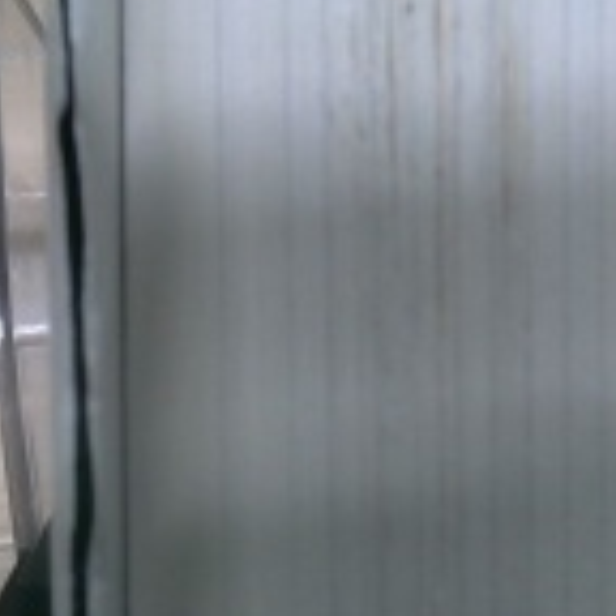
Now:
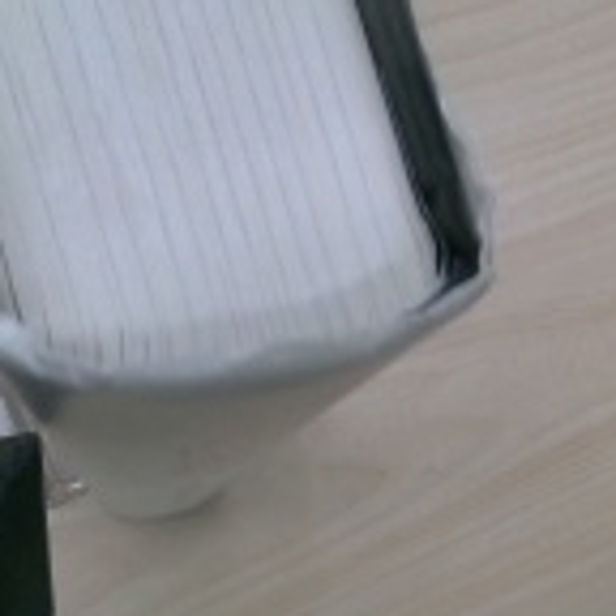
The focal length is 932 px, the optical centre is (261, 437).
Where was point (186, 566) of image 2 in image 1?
out of view
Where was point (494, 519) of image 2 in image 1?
out of view
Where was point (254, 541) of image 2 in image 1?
out of view
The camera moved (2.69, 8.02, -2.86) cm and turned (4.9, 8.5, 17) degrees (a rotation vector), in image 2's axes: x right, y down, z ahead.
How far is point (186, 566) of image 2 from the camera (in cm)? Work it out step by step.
In image 1: out of view, so can't triangulate
Depth ≈ 27.8 cm
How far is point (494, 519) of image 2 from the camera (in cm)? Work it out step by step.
In image 1: out of view, so can't triangulate
Depth ≈ 28.9 cm
